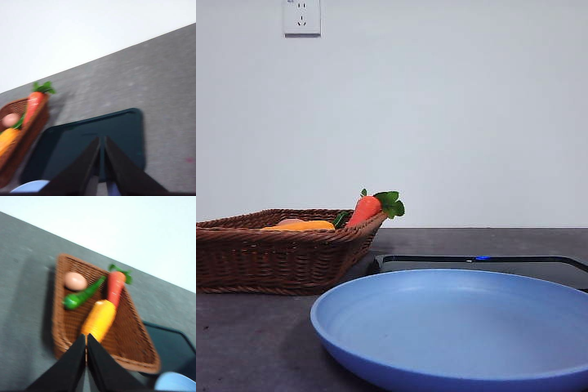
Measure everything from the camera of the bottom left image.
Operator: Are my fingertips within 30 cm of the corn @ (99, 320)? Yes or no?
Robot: yes
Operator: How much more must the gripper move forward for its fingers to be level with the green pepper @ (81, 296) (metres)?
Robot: 0.267
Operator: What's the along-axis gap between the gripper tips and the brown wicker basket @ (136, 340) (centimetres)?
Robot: 20.7
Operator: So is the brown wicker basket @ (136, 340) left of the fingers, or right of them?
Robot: right
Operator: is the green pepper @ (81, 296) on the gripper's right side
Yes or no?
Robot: no
